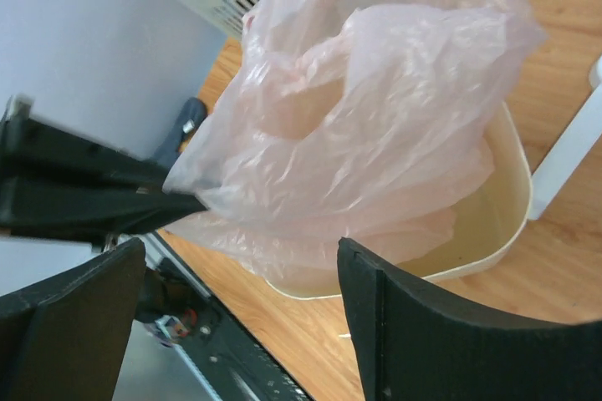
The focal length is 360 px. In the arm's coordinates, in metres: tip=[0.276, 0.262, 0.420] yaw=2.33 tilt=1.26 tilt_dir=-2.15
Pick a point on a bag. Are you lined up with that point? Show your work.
Bag: pixel (338, 150)
Going straight down, the gripper lands at: (428, 294)
Error right in the image ≈ 0.024 m (as if seen from straight overhead; perspective puts the point's pixel left of the landing spot)
Error up in the image ≈ 0.060 m
Image right, in the arm's axes = (cos(yaw), sin(yaw)) = (cos(2.33), sin(2.33)) = (-0.688, 0.725)
Image up, in the arm's axes = (-sin(yaw), cos(yaw)) = (-0.725, -0.688)
Move = error right * image right + error up * image up = 0.024 * (-0.688, 0.725) + 0.060 * (-0.725, -0.688) = (-0.060, -0.024) m
Target = tip + move = (0.276, 0.262) + (-0.060, -0.024) = (0.216, 0.238) m
Length of the move = sqrt((-0.060)^2 + (-0.024)^2) = 0.065 m
Lined up (within 0.02 m)? 0.065 >= 0.02, so no
